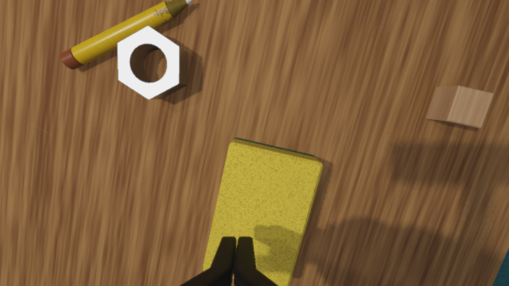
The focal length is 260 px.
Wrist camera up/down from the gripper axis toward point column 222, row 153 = Up.
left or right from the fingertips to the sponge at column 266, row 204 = Right.
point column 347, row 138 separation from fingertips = 10.7 centimetres.
